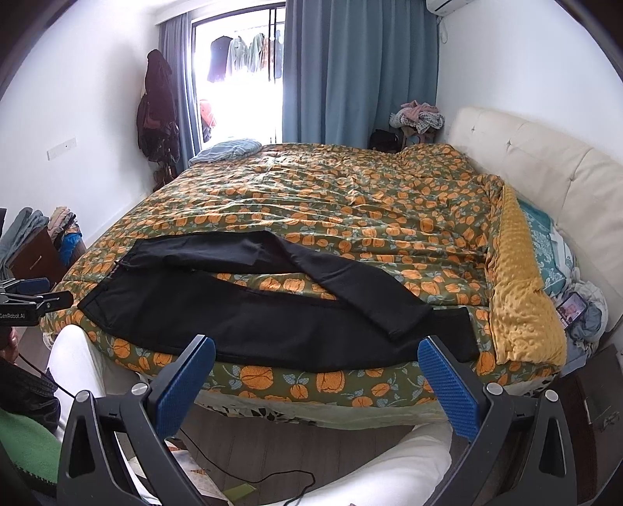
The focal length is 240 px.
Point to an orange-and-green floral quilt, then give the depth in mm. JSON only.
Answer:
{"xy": [331, 202], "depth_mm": 906}

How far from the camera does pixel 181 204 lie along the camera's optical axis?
2.832ft

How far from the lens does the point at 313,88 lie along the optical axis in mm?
1971

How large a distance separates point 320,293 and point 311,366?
17.5cm

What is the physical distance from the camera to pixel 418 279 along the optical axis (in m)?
0.533

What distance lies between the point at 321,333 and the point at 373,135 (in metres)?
2.470

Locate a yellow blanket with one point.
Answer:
[522,295]

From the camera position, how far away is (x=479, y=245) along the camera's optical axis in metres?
0.655

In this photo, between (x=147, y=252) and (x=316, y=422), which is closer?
(x=316, y=422)

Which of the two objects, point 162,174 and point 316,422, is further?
point 162,174

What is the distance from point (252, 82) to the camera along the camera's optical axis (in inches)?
90.91

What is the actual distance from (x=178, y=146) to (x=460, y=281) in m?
2.914

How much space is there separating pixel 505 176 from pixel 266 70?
2.831 meters

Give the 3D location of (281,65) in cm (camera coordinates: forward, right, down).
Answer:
(186.0, -35.6, -214.9)

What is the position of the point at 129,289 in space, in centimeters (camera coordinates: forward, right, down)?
(45.9, -45.9, 5.4)

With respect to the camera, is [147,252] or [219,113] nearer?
[147,252]

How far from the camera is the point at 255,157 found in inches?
55.90

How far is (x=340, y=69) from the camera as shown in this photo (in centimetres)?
174.5

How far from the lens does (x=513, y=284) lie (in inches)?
15.00
